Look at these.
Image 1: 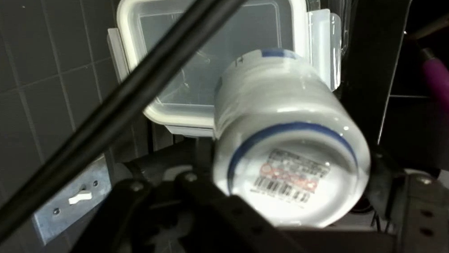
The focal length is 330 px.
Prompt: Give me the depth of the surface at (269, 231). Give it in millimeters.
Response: 87 mm

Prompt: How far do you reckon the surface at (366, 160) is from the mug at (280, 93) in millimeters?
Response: 47 mm

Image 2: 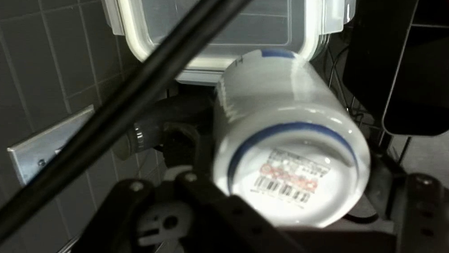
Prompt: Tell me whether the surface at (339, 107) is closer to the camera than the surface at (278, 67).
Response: Yes

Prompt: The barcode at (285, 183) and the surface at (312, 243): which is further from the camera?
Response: The barcode at (285, 183)

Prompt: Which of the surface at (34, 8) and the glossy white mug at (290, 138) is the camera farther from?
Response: The surface at (34, 8)

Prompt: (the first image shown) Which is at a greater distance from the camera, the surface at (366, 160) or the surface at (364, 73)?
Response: The surface at (364, 73)

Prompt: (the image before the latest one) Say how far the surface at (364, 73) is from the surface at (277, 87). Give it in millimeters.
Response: 152 mm

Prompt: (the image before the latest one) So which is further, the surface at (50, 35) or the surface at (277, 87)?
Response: The surface at (50, 35)

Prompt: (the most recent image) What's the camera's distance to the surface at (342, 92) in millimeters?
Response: 399 mm

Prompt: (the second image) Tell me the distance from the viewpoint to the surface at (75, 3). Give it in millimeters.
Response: 370 mm

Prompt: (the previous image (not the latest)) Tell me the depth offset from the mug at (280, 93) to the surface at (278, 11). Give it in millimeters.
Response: 109 mm

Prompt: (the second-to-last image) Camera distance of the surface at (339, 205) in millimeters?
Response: 148 mm

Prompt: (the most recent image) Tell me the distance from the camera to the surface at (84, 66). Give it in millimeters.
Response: 401 mm

